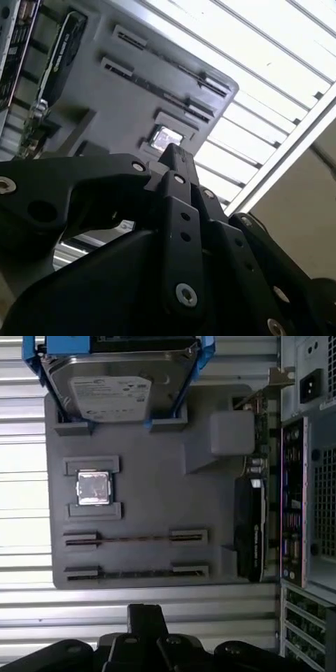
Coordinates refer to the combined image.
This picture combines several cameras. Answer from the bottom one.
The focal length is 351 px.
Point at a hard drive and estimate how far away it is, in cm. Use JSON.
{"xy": [117, 389], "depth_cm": 26.3}
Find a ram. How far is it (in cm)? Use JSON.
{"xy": [136, 539], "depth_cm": 36.2}
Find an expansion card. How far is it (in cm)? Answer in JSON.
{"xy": [248, 526], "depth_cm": 30.3}
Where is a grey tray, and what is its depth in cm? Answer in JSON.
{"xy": [164, 482], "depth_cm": 36.2}
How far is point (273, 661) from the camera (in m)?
0.100
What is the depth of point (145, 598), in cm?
37.5
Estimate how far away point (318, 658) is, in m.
0.303
